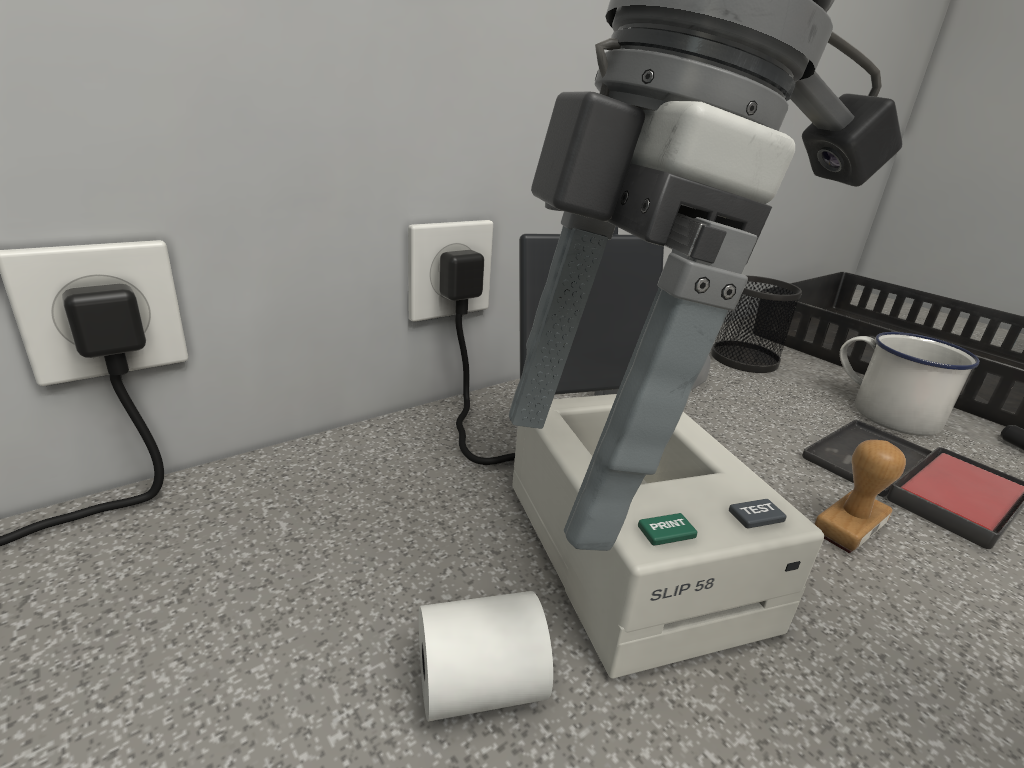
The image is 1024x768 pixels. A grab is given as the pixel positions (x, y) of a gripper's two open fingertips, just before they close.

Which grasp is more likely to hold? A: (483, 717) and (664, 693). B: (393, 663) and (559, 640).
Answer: B

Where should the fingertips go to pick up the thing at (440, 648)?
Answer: [[391, 689], [574, 671]]

